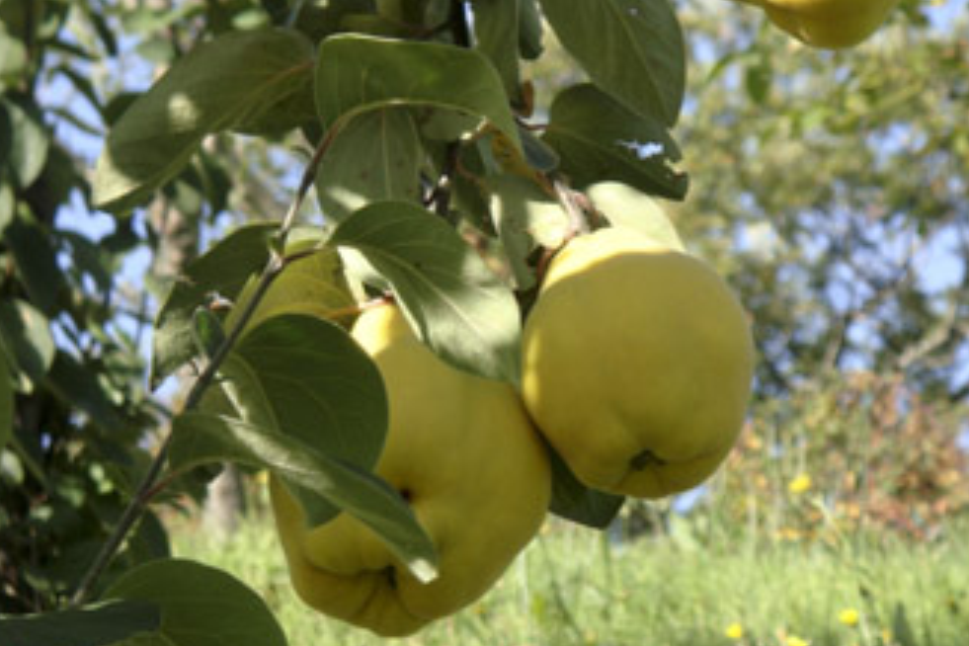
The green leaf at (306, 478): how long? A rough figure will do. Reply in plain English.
Best guess, 8 cm.
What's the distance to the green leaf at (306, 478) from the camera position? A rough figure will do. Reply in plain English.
The green leaf at (306, 478) sits about 79 cm away.
